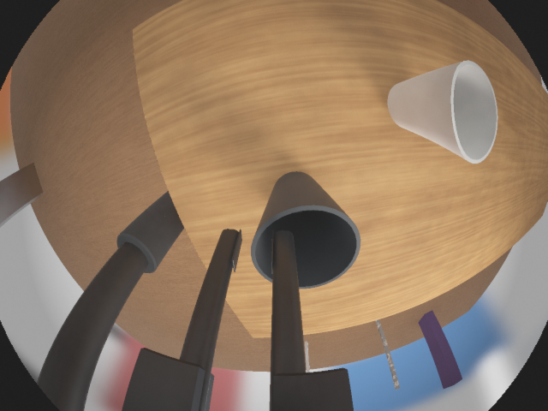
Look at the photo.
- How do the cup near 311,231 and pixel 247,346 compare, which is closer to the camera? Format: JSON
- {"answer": "cup near 311,231"}
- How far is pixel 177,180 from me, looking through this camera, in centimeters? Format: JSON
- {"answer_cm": 20.2}
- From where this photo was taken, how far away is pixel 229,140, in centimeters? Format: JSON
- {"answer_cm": 18.1}
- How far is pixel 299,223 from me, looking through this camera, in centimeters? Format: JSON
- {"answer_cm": 19.7}
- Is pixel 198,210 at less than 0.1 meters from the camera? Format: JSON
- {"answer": false}
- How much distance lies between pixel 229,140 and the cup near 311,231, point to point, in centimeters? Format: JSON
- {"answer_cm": 12.5}
